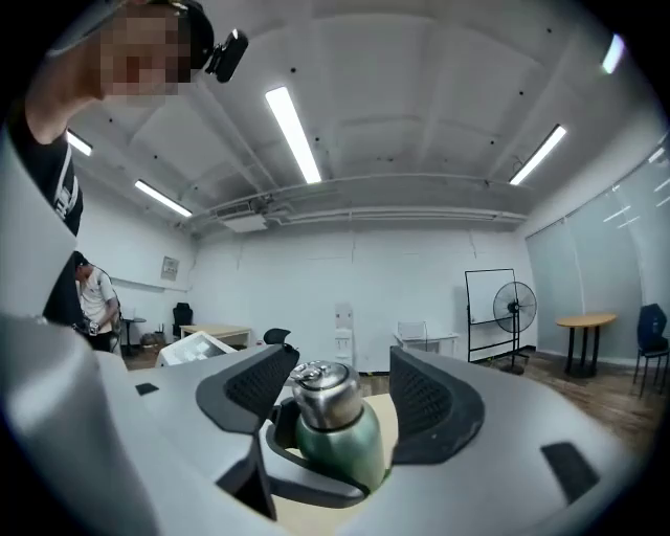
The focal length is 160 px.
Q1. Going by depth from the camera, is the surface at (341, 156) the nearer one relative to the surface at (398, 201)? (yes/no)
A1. Yes

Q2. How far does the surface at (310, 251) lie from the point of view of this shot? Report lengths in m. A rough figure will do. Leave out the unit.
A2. 3.0

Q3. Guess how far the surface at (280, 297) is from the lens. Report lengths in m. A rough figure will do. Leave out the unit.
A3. 2.8

